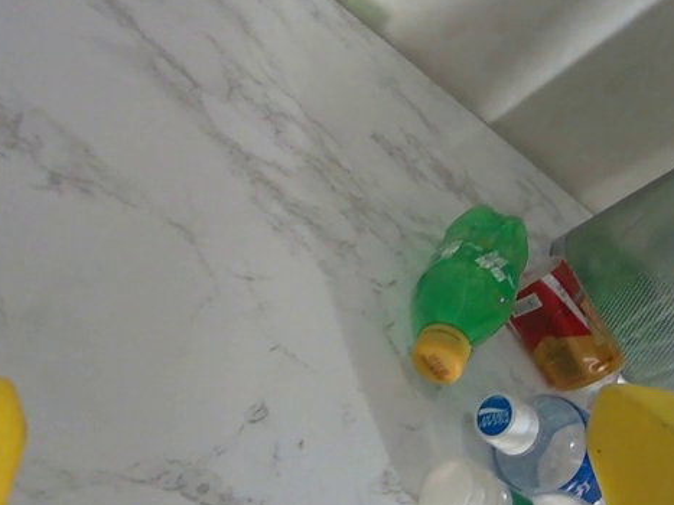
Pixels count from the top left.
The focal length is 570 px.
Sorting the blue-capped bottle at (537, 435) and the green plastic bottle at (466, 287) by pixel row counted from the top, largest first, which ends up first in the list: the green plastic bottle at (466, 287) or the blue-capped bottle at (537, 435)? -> the blue-capped bottle
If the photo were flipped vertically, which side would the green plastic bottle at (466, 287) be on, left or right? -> right
